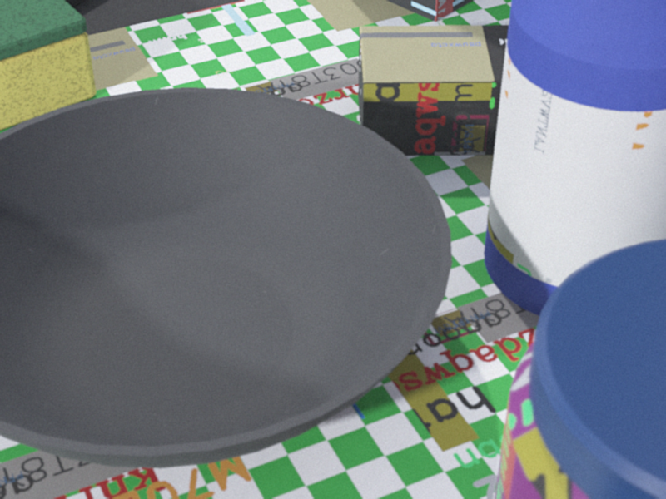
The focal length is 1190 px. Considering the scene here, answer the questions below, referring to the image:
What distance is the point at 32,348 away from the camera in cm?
37.1

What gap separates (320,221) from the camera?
0.40m

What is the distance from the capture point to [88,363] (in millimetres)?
367

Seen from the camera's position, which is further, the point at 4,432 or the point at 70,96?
the point at 70,96

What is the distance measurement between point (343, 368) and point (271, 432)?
6.2 centimetres

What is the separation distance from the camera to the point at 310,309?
38.5 cm

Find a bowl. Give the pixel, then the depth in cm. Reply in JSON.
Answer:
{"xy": [204, 274], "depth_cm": 39.9}

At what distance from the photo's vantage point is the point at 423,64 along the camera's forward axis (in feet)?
1.46

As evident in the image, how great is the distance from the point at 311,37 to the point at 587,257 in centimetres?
20.6

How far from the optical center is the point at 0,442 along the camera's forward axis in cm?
34.8

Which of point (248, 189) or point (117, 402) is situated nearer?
point (117, 402)

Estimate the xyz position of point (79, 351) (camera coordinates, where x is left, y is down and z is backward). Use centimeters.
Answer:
(7.9, 3.2, -37.1)

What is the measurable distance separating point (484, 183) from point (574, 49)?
12.1 centimetres

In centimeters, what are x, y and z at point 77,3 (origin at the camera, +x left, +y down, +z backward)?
(11.7, -11.3, -54.7)

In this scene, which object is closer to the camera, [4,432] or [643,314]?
[643,314]

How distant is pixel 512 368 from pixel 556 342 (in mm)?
142

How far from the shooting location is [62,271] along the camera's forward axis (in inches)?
15.57

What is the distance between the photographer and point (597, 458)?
21.2 cm
